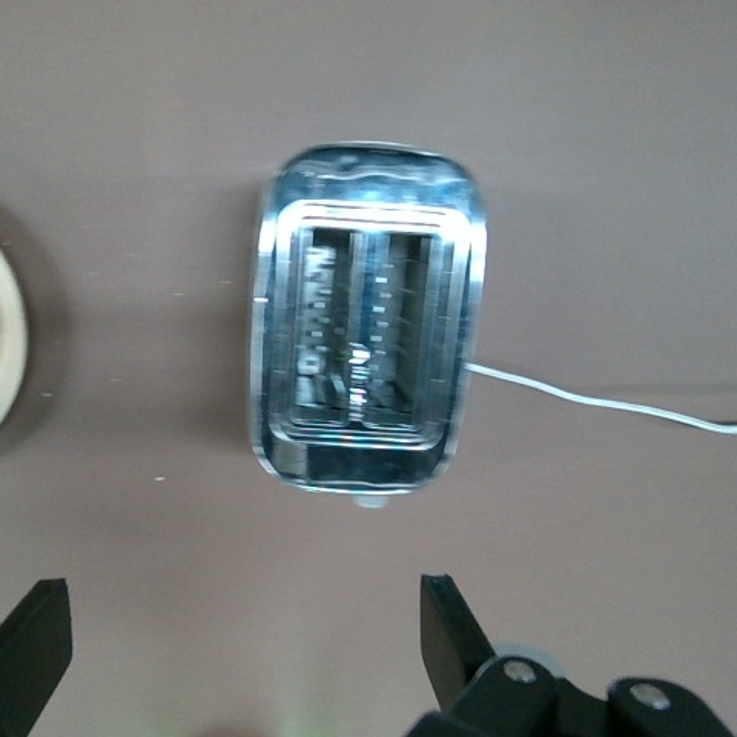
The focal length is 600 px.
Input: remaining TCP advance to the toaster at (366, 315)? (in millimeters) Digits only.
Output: 265
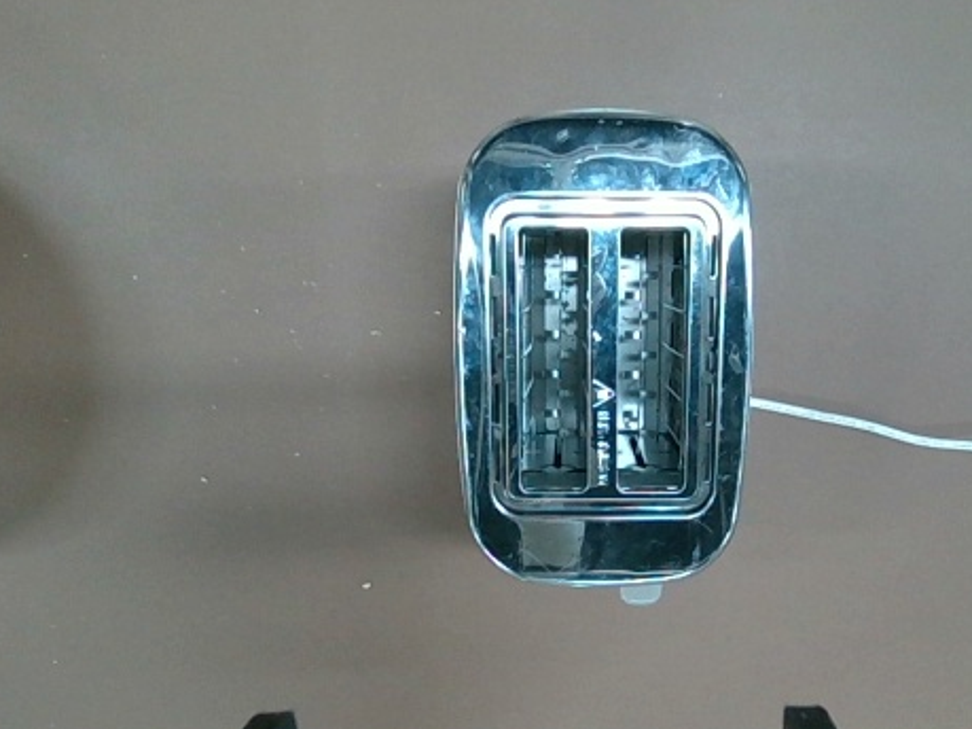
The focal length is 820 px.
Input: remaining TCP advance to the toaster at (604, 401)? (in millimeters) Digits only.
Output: 276
